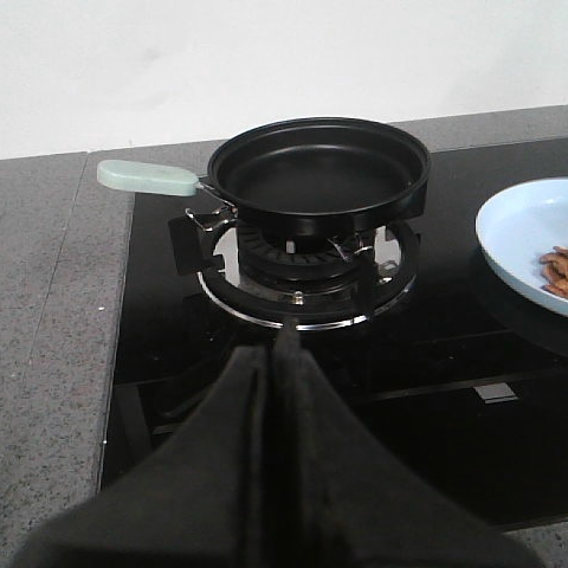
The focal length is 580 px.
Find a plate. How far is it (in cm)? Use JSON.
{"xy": [535, 215], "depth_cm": 50.3}
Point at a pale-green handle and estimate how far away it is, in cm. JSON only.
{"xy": [117, 174], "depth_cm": 36.4}
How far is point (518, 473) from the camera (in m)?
0.312
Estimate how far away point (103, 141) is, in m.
0.683
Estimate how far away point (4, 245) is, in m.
0.526
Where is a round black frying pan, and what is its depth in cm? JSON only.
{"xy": [328, 178], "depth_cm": 47.2}
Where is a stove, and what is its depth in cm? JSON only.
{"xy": [475, 383], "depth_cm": 36.5}
